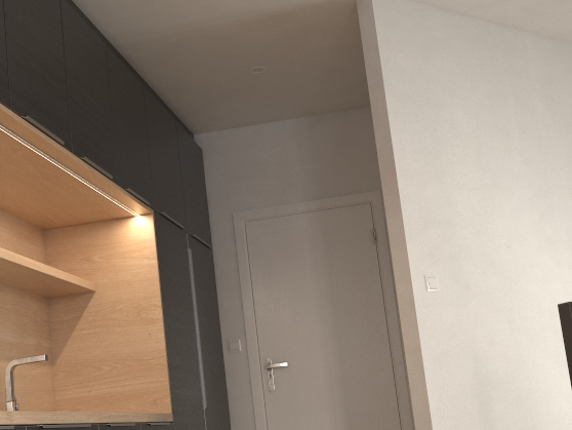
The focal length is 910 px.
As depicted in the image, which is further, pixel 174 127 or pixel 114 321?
pixel 174 127

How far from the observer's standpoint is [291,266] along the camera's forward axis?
19.1 ft

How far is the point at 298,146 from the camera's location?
5.99 metres

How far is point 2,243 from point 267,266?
1935 millimetres

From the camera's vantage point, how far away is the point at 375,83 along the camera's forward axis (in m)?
4.34

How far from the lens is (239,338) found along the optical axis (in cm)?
578

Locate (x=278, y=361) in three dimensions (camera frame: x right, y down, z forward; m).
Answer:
(-0.05, 0.92, 5.70)

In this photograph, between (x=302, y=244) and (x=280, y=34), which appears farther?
(x=302, y=244)

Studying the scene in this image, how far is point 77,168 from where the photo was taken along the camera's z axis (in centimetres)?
391

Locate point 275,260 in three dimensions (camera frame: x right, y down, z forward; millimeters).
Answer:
(-68, 291, 5847)

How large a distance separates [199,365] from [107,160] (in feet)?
4.94

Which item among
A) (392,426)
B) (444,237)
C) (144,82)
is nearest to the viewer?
(444,237)

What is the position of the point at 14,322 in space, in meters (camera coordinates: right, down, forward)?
(-1.27, 0.51, 4.33)

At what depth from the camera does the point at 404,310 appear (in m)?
4.10

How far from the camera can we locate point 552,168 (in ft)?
16.0

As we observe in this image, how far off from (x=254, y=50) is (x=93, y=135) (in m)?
1.23

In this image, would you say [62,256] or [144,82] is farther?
[144,82]

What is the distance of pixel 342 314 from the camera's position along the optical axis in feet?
18.7

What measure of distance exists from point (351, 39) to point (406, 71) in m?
0.62

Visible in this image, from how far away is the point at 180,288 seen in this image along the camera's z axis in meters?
5.04

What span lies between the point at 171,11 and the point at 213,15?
0.68ft

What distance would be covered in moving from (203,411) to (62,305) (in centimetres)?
100

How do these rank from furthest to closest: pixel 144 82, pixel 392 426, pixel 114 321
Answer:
1. pixel 392 426
2. pixel 144 82
3. pixel 114 321
